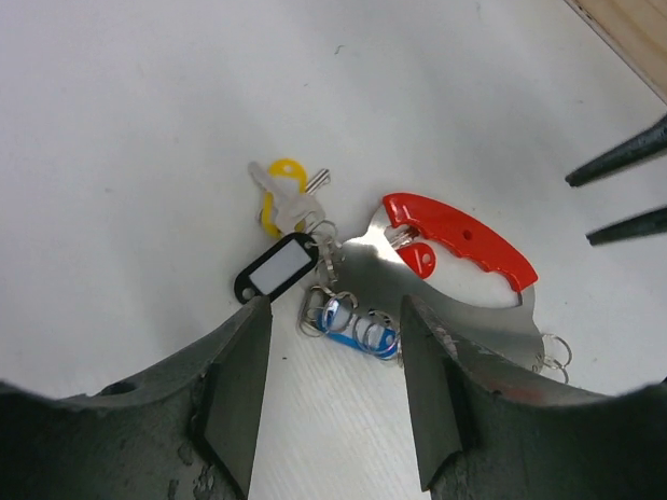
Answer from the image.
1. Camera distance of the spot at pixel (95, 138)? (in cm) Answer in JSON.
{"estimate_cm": 20.9}
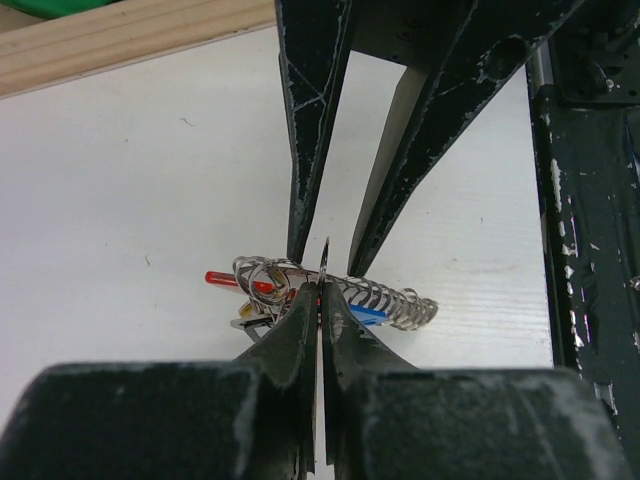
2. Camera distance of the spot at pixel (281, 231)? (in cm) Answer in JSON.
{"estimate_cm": 31.1}
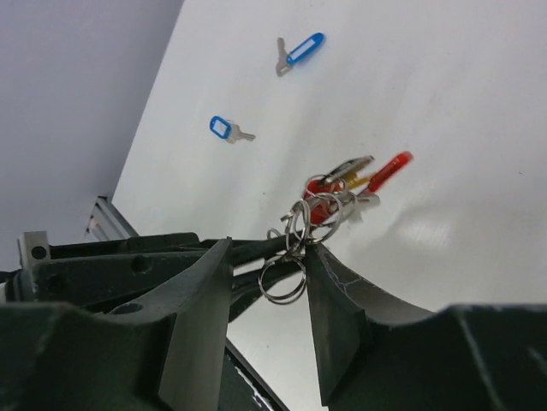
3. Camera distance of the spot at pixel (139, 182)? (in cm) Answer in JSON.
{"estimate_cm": 57.6}
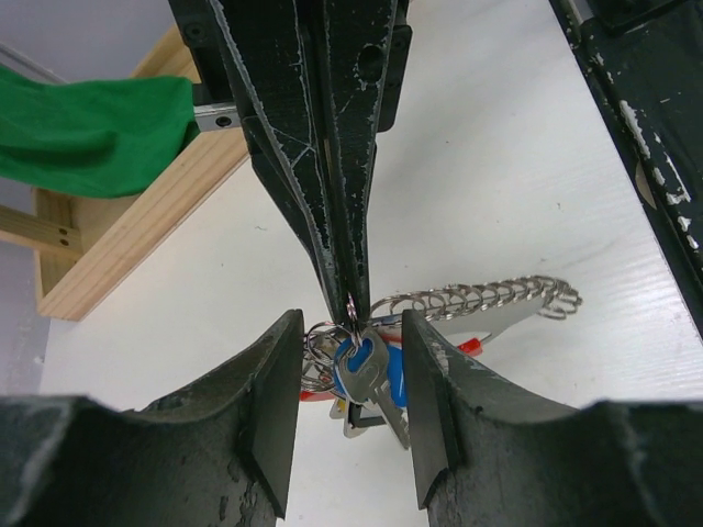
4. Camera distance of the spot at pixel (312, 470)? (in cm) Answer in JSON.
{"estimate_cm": 32.4}
